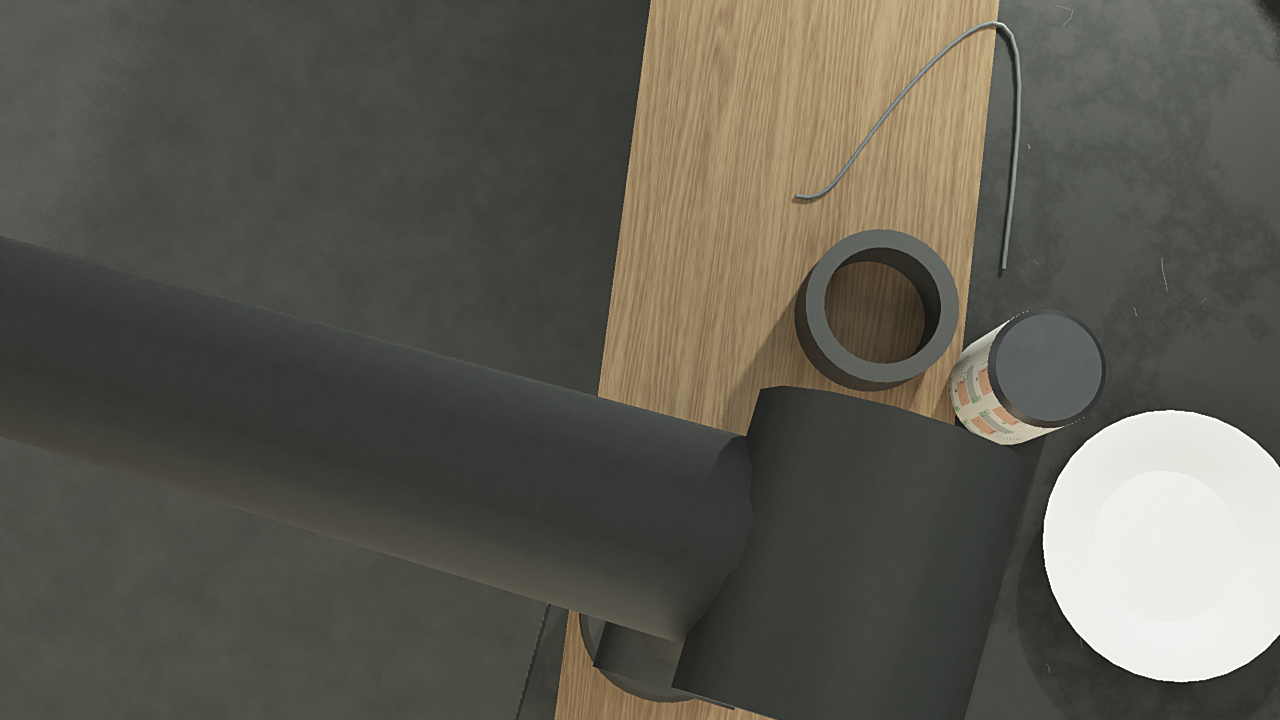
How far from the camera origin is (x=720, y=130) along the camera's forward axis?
51.73 inches

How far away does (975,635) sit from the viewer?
1.805 ft

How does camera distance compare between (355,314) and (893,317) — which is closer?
(893,317)

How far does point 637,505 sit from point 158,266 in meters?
1.619

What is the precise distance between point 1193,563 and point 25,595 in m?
1.252

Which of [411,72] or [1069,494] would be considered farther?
[411,72]

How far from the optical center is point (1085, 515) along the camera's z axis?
4.226 ft

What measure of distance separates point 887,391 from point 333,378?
2.451 feet

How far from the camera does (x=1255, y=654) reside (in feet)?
4.163

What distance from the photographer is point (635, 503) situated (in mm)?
562

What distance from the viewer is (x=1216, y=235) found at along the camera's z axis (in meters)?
1.330

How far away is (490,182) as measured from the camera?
83.85 inches

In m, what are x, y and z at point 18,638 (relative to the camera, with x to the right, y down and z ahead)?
(-0.644, 0.288, 2.025)

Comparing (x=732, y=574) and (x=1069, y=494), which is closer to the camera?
(x=732, y=574)

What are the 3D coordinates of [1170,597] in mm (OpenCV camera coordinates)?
(350, 156, 1288)

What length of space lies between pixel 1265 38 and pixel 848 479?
932 millimetres

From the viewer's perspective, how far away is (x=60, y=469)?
6.734ft
